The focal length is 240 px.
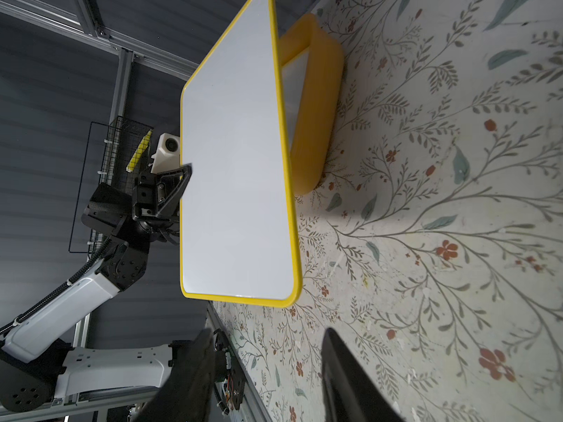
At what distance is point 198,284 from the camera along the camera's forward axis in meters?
0.26

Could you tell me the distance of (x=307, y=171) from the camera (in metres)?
0.33

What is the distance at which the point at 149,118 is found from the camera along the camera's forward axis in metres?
0.73

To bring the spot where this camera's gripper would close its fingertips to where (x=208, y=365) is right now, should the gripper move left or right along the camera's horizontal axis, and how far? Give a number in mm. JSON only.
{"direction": "left", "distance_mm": 21}

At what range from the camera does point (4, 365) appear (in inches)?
13.50

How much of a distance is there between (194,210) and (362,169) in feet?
0.69

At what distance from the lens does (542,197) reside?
0.533 feet

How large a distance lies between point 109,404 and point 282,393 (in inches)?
25.72

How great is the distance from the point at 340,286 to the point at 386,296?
67 millimetres

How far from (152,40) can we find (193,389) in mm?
868

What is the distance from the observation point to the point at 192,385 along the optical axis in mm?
67

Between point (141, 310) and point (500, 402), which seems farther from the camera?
point (141, 310)

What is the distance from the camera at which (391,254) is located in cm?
25.1

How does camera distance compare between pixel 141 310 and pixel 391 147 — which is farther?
pixel 141 310

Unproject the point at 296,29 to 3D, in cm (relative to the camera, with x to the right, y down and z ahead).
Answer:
(2.2, -25.1, 34.8)

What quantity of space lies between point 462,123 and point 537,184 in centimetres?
7.0

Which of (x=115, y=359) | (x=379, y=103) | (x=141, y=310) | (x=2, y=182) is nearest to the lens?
(x=379, y=103)

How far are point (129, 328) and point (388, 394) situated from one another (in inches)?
32.19

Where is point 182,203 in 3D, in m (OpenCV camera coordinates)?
(-0.134, -0.010, 0.311)

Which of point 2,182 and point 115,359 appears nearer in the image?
point 115,359

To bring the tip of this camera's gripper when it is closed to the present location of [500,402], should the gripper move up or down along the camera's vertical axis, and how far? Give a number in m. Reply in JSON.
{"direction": "down", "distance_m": 0.070}

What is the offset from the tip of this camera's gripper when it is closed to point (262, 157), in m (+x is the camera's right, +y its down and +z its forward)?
(-0.013, -0.091, 0.101)

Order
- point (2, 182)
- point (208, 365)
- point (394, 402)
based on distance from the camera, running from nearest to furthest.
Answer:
point (208, 365) → point (394, 402) → point (2, 182)

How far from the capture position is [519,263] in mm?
168

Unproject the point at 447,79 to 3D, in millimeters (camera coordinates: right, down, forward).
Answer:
(151, -113, 223)

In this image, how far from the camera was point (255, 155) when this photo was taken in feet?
0.67

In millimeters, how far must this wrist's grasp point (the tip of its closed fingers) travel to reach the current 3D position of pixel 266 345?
405
